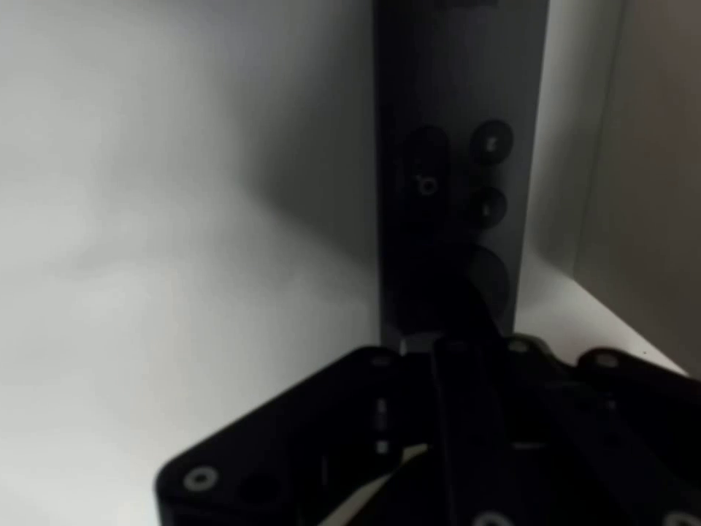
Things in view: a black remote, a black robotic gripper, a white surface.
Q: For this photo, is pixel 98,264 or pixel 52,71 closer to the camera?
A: pixel 52,71
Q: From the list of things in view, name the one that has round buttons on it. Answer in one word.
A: Remote
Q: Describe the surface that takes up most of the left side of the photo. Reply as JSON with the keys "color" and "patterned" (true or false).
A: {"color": "white", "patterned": false}
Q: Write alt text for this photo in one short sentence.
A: A black robotic gripper reaches toward a dark remote on a pale surface.
